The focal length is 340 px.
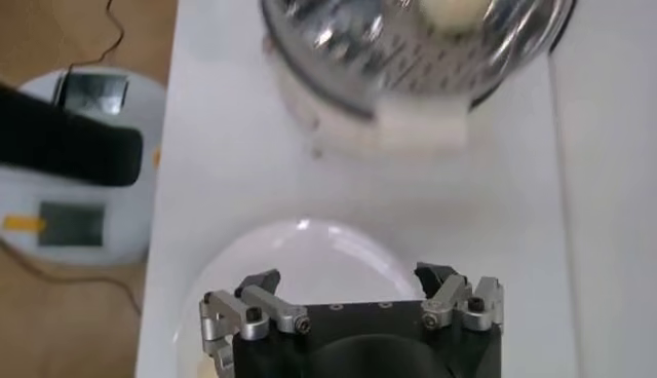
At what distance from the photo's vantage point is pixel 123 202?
90.3 cm

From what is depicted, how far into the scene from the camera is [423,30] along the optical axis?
0.366 metres

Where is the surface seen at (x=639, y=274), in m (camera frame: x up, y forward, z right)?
(-0.096, 0.404, 0.372)

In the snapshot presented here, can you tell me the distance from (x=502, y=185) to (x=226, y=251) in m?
0.417

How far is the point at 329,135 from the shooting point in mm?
449

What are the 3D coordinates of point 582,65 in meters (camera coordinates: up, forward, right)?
(0.193, 0.497, 0.373)

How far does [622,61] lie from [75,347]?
1.488 m

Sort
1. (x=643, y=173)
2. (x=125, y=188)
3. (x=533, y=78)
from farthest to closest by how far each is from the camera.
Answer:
(x=125, y=188)
(x=533, y=78)
(x=643, y=173)

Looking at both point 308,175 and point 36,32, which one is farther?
point 36,32

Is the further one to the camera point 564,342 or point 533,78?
point 533,78

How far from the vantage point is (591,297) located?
0.470m

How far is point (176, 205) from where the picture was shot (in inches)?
17.85

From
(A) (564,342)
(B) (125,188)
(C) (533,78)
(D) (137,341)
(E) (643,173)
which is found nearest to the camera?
(E) (643,173)

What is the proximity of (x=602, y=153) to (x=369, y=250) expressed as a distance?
13.80 inches

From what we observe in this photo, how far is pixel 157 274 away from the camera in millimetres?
435

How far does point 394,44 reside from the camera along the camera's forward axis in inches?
14.17

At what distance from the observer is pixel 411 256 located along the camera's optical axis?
1.585ft

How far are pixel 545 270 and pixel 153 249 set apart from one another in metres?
0.560

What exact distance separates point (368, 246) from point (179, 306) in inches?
10.12

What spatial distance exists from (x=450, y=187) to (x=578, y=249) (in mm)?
211

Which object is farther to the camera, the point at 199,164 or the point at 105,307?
the point at 105,307

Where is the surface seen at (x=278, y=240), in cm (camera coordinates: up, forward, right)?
(-6.0, 44.6, -6.9)

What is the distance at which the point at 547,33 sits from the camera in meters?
0.310
